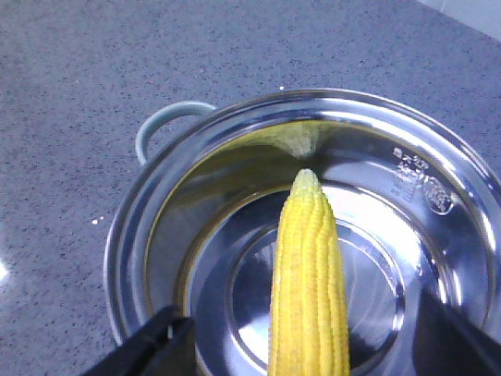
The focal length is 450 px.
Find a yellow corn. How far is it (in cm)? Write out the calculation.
Position in the image: (309, 348)
Edge pixels: (272, 297), (344, 297)
Size in the image = 344 − 272 = 72 px
True size ≈ 4.7 cm
Depth = focal length × true size / size in the image = 450 × 4.7 / 72 = 29.4 cm
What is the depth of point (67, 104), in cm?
50.0
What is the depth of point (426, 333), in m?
0.11
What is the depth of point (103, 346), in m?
0.36
